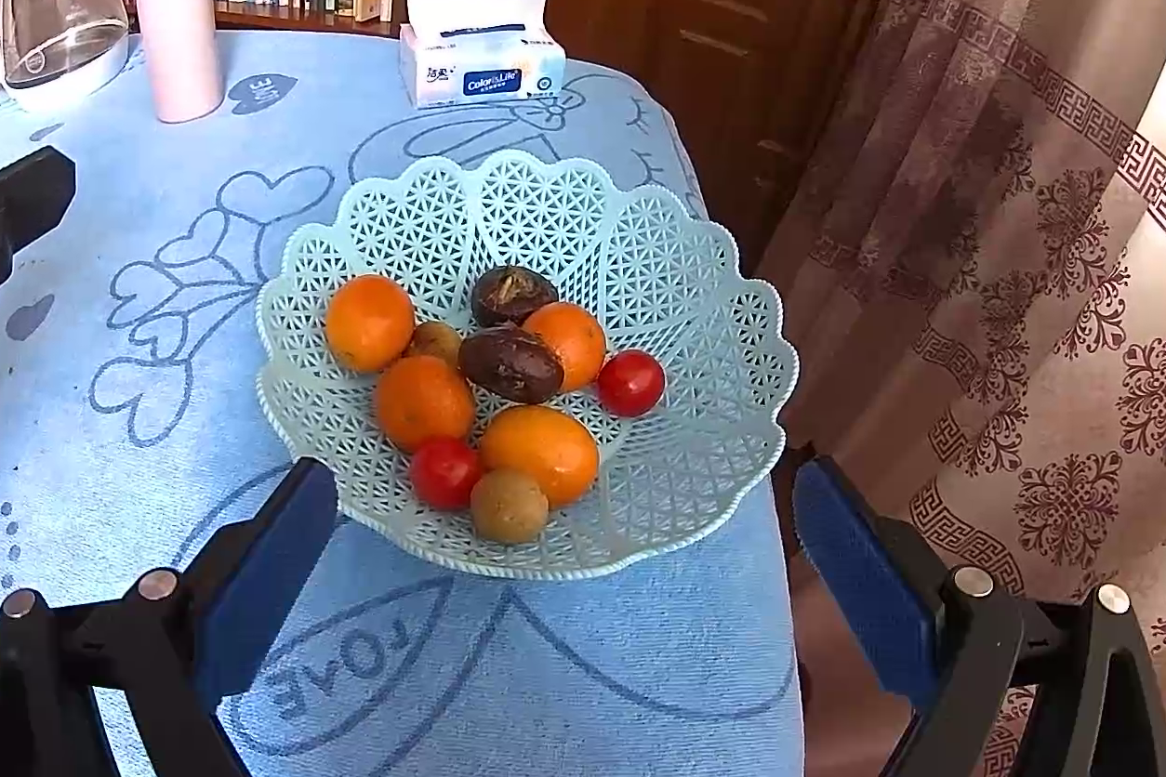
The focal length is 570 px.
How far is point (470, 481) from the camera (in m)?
0.18
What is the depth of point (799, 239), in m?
0.92
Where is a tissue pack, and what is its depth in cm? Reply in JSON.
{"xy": [475, 40], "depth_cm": 41.9}
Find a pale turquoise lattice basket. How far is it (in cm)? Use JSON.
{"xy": [656, 270], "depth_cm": 28.7}
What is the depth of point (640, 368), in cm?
23.9
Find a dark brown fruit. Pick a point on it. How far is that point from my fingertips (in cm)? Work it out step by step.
Where the fingertips would meet: pixel (565, 460), depth ≈ 12.9 cm
Dark brown fruit: pixel (511, 362), depth ≈ 20.1 cm
Forward = object depth - fingertip depth = 20.1 - 12.9 = 7.2 cm
Right of the fingertips ≈ -1.8 cm
Down from the fingertips ≈ -1.5 cm
Distance = √(forward² + right² + down²) = √(7.2² + (-1.8)² + (-1.5)²) = 7.6 cm
